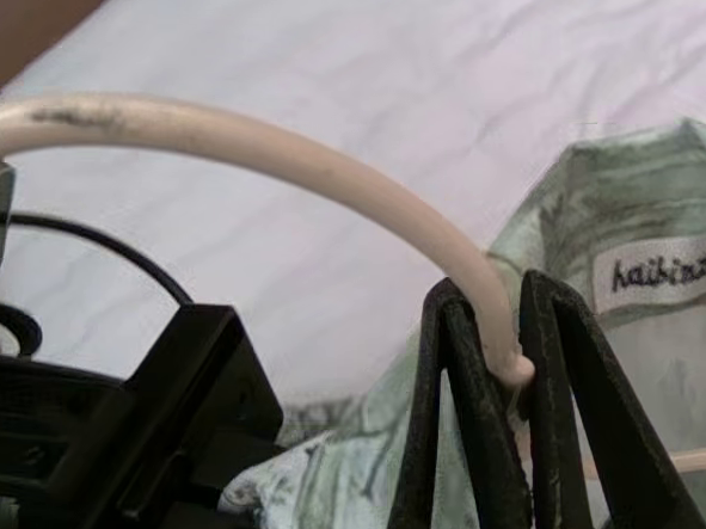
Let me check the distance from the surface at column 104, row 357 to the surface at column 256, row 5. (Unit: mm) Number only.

334

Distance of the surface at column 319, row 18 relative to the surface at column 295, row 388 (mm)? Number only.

323

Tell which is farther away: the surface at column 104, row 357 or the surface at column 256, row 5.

surface at column 256, row 5

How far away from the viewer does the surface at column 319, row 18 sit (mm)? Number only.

666

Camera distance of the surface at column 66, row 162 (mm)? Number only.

721

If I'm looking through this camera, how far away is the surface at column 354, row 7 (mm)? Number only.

654

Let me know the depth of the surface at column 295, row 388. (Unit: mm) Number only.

523

